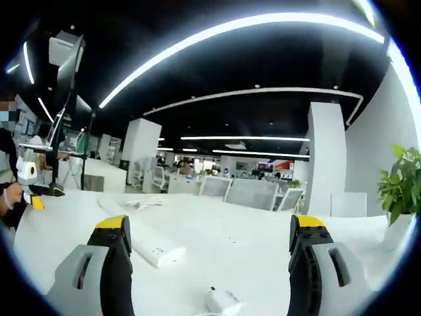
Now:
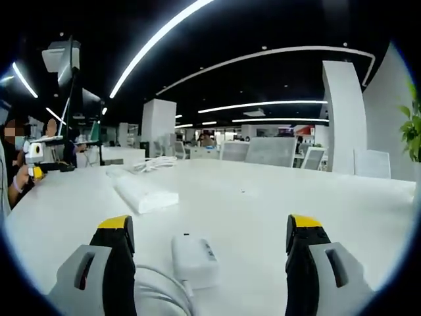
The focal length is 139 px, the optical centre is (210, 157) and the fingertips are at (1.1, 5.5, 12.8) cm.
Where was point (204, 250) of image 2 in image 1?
[230, 297]
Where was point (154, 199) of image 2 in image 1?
[170, 256]
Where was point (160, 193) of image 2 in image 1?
[171, 249]
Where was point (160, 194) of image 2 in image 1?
[174, 252]
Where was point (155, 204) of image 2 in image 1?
[168, 259]
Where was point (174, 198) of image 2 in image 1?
[182, 252]
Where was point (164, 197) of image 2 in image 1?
[174, 253]
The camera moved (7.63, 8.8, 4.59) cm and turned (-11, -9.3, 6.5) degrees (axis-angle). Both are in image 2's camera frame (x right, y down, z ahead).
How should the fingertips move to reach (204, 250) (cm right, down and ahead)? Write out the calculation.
Same point in image 1: (230, 297)
Lens distortion: too large to triangulate
Estimated depth ≈ 9.7 cm
Right of the camera ≈ -0.5 cm
Down from the camera ≈ 7.7 cm
Offset = (right, down, depth) − fingertips = (-0.5, 7.7, 9.7) − (1.1, 5.5, 12.8) = (-1.6, 2.2, -3.1) cm
Is that point where the fingertips would close? no
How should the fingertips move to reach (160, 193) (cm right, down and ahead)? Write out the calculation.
Same point in image 1: (171, 249)
Lens distortion: significant, but it mostly cancels in the depth
Without the rotation = (171, 249) rotated by (11, 9.3, -6.5) degrees = (205, 215)
Disparity in x = 205 − 160 = 45 px
Pixels from centre = 205 − 210 = -5 px
Depth = (focal length × move right − pixels from centre × move ahead) ÷ disparity = (139 × 7.63 − (-5) × 4.59) ÷ 45 = (1060.57 − (-22.95)) ÷ 45 = 1083.52 ÷ 45 = 24.1 cm
Right of the camera ≈ -9.2 cm
Down from the camera ≈ 6.6 cm
Offset = (right, down, depth) − fingertips = (-9.2, 6.6, 24.1) − (1.1, 5.5, 12.8) = (-10.3, 1.1, 11.3) cm
Is that point where the fingertips would close? no
